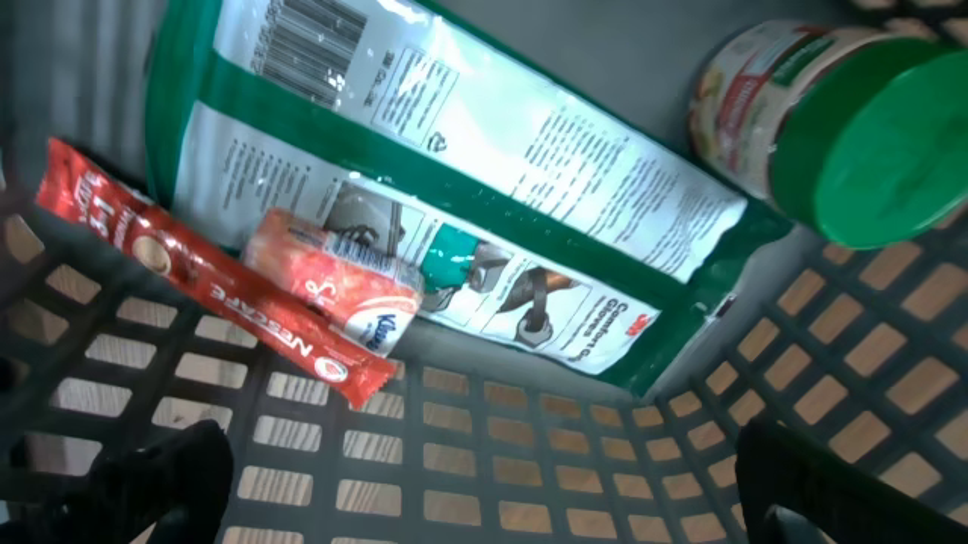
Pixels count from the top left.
Give the horizontal offset in the image from the fingertips to the green packet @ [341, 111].

0.057 meters to the left.

What's the approach-axis offset to the green packet from the fingertips?

0.131 meters.

